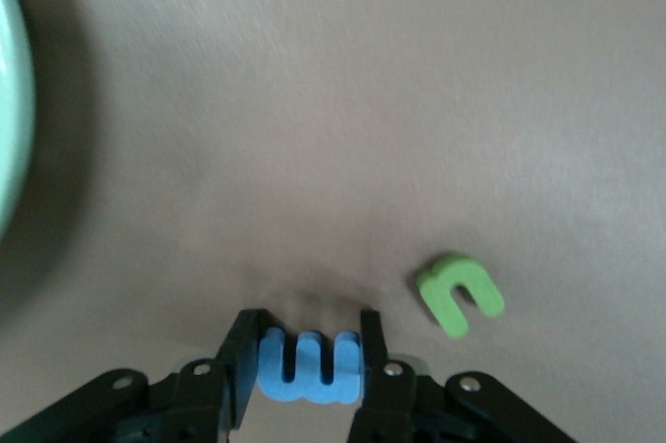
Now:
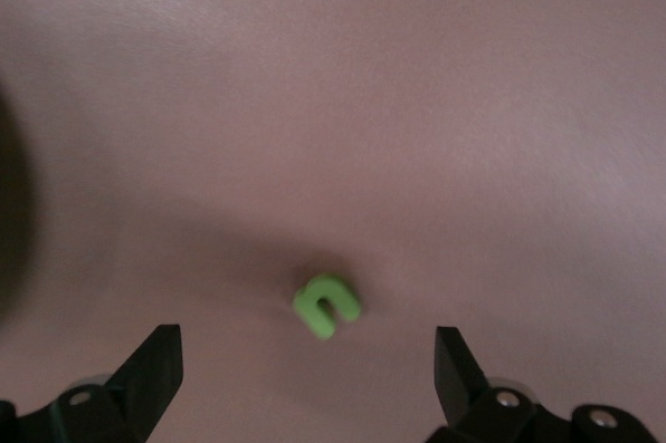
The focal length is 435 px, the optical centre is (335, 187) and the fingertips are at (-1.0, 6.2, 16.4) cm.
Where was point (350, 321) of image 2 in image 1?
[491, 316]
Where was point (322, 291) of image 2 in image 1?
[457, 277]
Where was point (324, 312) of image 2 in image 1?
[457, 305]
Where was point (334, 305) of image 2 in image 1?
[473, 294]
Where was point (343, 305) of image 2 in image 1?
[485, 294]
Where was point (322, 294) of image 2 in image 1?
[457, 280]
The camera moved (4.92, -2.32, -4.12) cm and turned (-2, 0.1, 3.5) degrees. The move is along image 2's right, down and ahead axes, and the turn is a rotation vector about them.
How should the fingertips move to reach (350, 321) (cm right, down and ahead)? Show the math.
In image 1: (491, 316)
Lens distortion: small
Without the rotation = (491, 316) rotated by (2, -0.1, -3.5) degrees = (496, 290)
Disparity in x = 496 − 350 = 146 px
Pixels from centre = 496 − 335 = 161 px
Depth = (focal length × move right − pixels from centre × move ahead) / disparity = (435 × 4.92 − 161 × (-4.12)) / 146 = (2140.2 − (-663.32)) / 146 = 2803.52 / 146 = 19.2 cm
Right of the camera = (x − centre x) × depth / focal length = (350 − 335) × 19.2 / 435 = 0.7 cm
Down from the camera = (y − centre y) × depth / focal length = (321 − 187) × 19.2 / 435 = 5.9 cm
Offset = (right, down, depth) − fingertips = (0.7, 5.9, 19.2) − (-1.0, 6.2, 16.4) = (1.7, -0.3, 2.8) cm
Between the fingers? no
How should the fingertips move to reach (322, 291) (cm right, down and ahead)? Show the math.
In image 1: (457, 277)
Lens distortion: small
Without the rotation = (457, 277) rotated by (2, -0.1, -3.5) degrees = (460, 254)
Disparity in x = 460 − 322 = 138 px
Pixels from centre = 460 − 335 = 125 px
Depth = (focal length × move right − pixels from centre × move ahead) / disparity = (435 × 4.92 − 125 × (-4.12)) / 138 = (2140.2 − (-515)) / 138 = 2655.2 / 138 = 19.2 cm
Right of the camera = (x − centre x) × depth / focal length = (322 − 335) × 19.2 / 435 = -0.6 cm
Down from the camera = (y − centre y) × depth / focal length = (291 − 187) × 19.2 / 435 = 4.6 cm
Offset = (right, down, depth) − fingertips = (-0.6, 4.6, 19.2) − (-1.0, 6.2, 16.4) = (0.4, -1.6, 2.8) cm
Between the fingers? no
